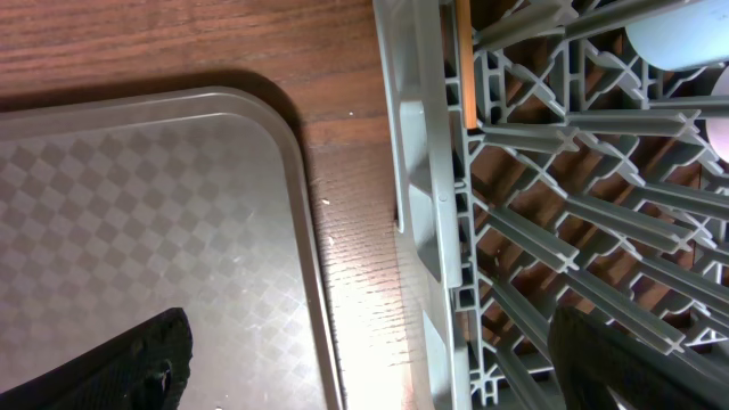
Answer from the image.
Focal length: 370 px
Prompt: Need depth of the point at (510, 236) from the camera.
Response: 8.2 inches

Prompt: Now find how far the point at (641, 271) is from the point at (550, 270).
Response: 2.3 inches

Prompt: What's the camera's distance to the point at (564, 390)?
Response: 3.5 inches

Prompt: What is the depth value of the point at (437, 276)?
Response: 6.2 inches

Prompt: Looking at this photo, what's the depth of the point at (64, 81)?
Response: 8.6 inches

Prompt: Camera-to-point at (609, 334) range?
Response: 2.9 inches

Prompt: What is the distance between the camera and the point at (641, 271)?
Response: 10.0 inches

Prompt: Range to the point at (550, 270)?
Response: 10.5 inches

